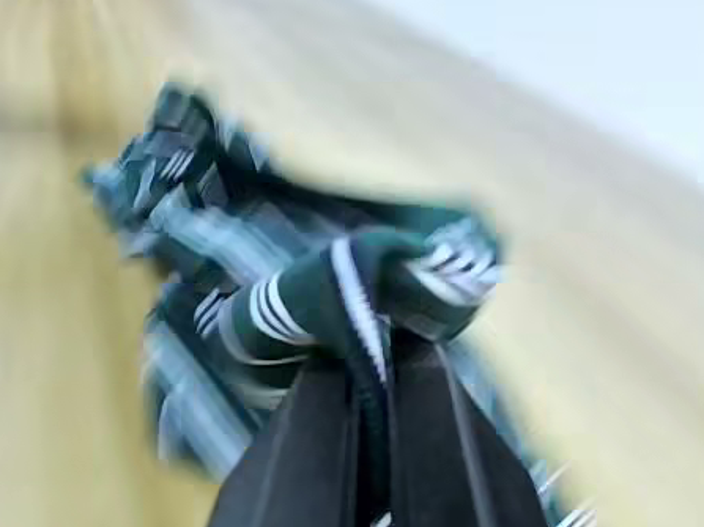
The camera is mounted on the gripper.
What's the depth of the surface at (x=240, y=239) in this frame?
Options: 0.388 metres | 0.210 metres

0.210 metres

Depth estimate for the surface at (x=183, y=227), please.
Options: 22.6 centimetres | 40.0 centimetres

22.6 centimetres

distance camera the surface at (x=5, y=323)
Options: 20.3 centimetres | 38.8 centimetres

20.3 centimetres

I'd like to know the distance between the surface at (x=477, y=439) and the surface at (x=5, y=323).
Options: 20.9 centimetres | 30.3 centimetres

20.9 centimetres

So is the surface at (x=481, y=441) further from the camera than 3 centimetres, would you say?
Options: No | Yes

Yes

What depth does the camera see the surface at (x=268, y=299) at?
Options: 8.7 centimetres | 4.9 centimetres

8.7 centimetres

